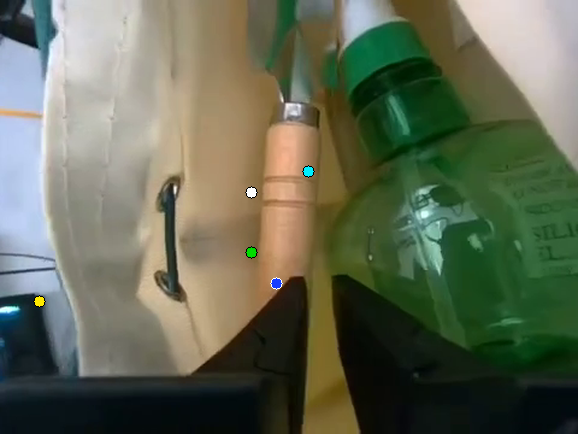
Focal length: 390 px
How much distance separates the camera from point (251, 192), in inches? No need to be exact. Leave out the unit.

5

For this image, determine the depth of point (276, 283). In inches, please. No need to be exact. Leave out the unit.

4

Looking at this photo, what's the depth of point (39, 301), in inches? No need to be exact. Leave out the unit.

73

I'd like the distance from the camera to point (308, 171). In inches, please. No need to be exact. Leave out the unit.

4

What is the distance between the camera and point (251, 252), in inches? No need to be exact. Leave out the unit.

5

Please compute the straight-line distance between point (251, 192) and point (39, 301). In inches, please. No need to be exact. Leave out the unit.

85

